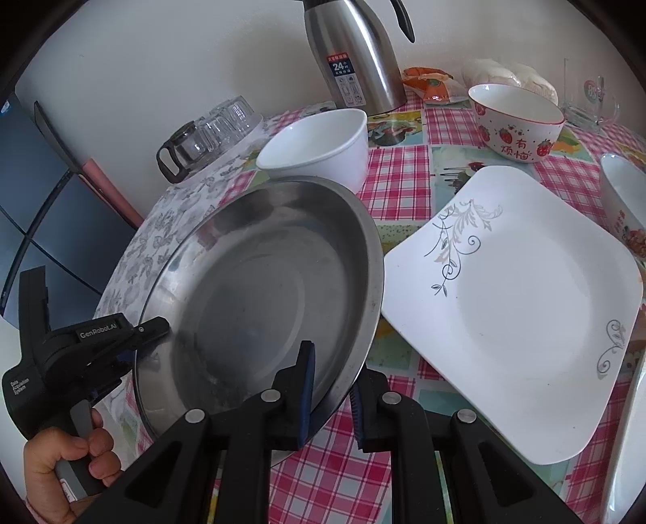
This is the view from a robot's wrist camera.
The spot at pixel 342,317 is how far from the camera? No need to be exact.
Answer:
roughly 14 cm
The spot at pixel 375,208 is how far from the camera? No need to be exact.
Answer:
roughly 21 cm
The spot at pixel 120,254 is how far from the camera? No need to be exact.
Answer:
roughly 101 cm
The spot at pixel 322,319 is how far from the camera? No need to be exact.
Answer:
roughly 15 cm
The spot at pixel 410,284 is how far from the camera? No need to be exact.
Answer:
roughly 14 cm
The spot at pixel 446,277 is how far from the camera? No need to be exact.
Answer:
roughly 15 cm
